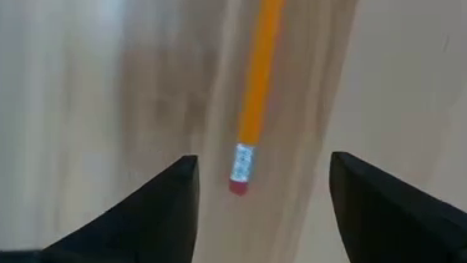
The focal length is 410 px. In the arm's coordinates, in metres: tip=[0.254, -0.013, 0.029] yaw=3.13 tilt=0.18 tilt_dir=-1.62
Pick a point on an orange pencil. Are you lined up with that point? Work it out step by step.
Orange pencil: at (248, 145)
Where the gripper would land: (253, 136)
Error right in the picture ≈ -0.002 m
Error up in the picture ≈ -0.003 m
Picture right, in the arm's axes = (cos(yaw), sin(yaw)) = (cos(3.13), sin(3.13)) = (-1.000, 0.012)
Picture up, in the arm's axes = (-sin(yaw), cos(yaw)) = (-0.012, -1.000)
Move = error right × picture right + error up × picture up = -0.002 × (-1.000, 0.012) + (-0.003) × (-0.012, -1.000) = (0.002, 0.003) m
Goal = tip + move = (0.254, -0.013) + (0.002, 0.003) = (0.256, -0.010) m
Distance to move = √(0.002² + 0.003²) = 0.004 m
Lined up (within 0.02 m)? 0.004 < 0.02, so yes
